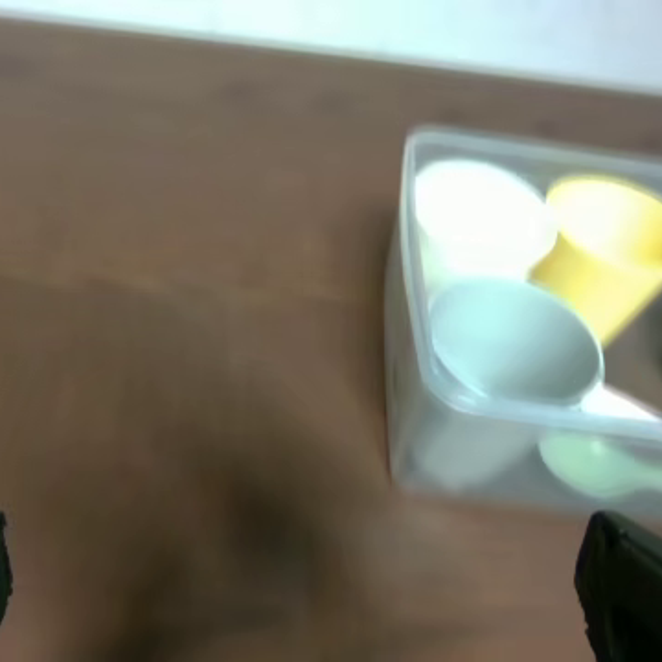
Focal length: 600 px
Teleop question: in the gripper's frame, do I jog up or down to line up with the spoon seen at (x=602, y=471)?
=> Down.
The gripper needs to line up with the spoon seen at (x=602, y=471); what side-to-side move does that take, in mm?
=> Right: 137 mm.
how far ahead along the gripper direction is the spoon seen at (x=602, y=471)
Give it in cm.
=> Approx. 13.3 cm.
